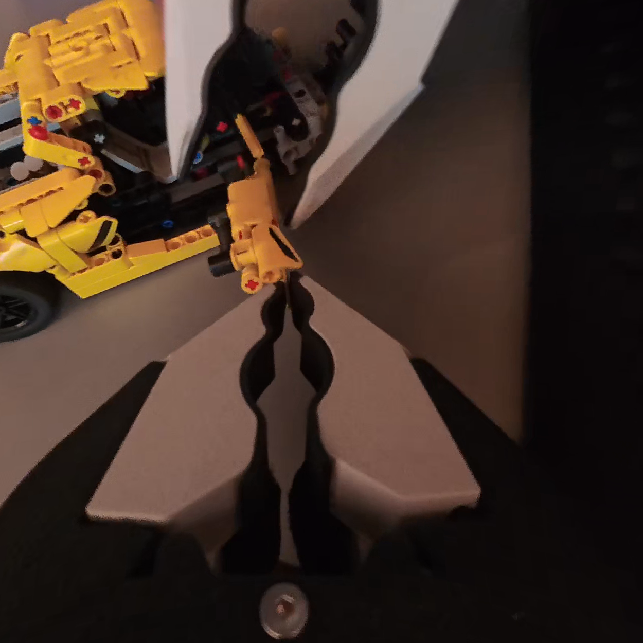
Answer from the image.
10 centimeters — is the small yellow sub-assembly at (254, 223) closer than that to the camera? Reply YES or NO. NO.
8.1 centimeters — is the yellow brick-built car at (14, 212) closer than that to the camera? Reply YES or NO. NO.
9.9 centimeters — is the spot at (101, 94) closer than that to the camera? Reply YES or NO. NO.
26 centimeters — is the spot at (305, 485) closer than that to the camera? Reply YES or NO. YES.
